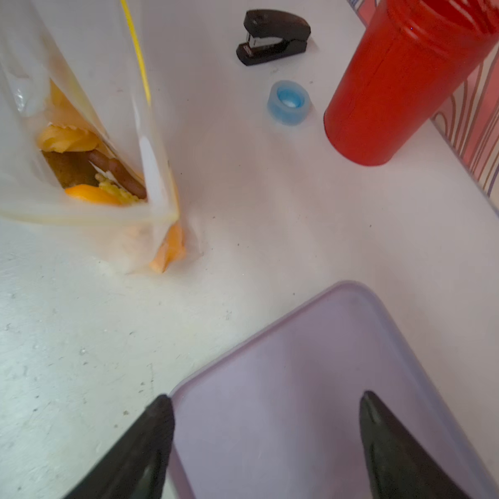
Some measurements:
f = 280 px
jaw tip to the lilac tray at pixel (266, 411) distance = 155 millimeters
